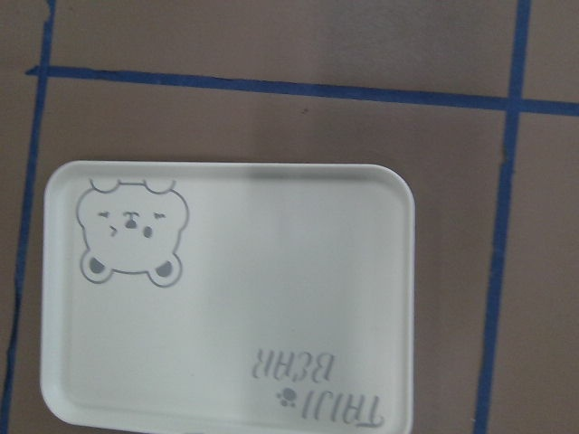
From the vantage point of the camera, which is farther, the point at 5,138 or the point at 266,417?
the point at 5,138

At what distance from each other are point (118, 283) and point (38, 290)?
0.08m

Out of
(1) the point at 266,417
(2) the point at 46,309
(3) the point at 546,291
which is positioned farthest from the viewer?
(2) the point at 46,309

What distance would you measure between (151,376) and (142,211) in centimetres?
14.1

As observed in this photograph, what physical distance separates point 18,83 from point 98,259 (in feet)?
0.59

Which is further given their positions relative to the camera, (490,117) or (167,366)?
(167,366)

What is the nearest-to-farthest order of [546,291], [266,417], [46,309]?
1. [546,291]
2. [266,417]
3. [46,309]

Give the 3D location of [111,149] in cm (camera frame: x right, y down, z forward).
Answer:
(-15.7, -5.8, 36.6)

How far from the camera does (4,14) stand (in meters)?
0.39

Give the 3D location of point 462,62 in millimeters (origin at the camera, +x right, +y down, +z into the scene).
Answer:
(134, -119, 325)

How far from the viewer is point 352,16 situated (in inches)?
13.33

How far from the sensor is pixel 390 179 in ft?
1.07

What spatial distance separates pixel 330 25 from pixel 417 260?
20.2cm

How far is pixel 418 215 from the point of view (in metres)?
0.33

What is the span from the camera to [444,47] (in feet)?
1.07

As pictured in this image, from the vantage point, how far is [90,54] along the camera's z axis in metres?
0.37

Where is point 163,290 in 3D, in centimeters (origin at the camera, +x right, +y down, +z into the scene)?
(-10.8, 6.4, 35.5)

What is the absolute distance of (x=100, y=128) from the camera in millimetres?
369

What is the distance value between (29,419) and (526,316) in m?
0.43

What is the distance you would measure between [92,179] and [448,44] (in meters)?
0.32

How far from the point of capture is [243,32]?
0.35 m

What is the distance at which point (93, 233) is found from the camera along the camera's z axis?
365 millimetres

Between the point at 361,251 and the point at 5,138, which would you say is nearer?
the point at 361,251
